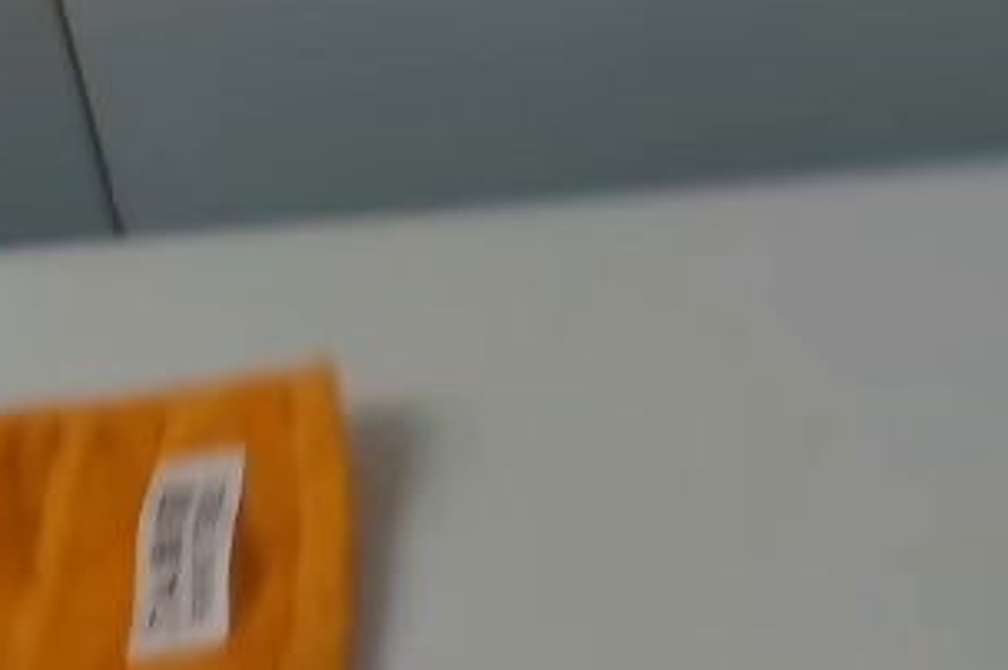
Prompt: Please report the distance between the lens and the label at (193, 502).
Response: 0.573m

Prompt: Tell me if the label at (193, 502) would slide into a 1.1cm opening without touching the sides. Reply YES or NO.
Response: NO

